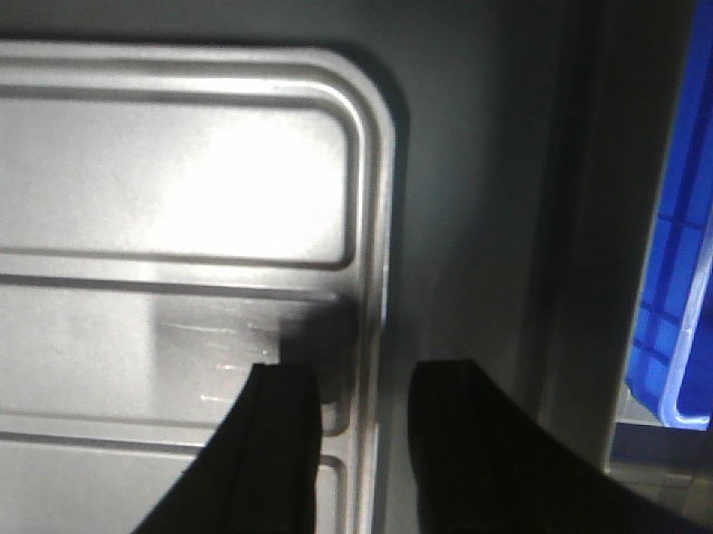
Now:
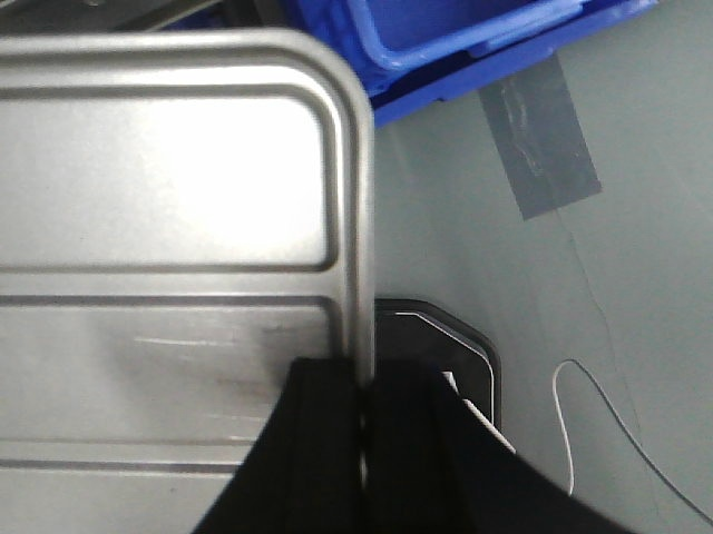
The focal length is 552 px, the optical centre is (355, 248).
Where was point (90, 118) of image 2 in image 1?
[89, 147]
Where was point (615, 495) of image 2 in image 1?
hidden
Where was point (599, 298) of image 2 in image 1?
hidden
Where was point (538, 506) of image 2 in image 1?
on the gripper
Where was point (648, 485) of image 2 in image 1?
hidden
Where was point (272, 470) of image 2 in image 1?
on the gripper
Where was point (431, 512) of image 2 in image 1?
on the gripper
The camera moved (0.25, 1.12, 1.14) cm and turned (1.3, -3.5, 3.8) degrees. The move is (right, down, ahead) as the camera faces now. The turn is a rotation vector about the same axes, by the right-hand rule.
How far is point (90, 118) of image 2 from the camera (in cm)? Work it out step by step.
Match in image 1: (89, 147)
Lens distortion: small
Without the rotation = (89, 147) rotated by (-1.3, 3.5, -3.8) degrees = (125, 179)
Disparity in y = 179 - 118 = 61 px
Pixels from centre = 179 - 248 = -69 px
Depth = (focal length · move down - pixels from centre · move ahead) / disparity = (552 · 1.12 - (-69) · 1.14) / 61 = (618.24 - (-78.66)) / 61 = 696.9 / 61 = 11.4 cm
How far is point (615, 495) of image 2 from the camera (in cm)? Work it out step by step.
Match in image 1: hidden, so can't triangulate
Depth by eye ≈ 107.2 cm
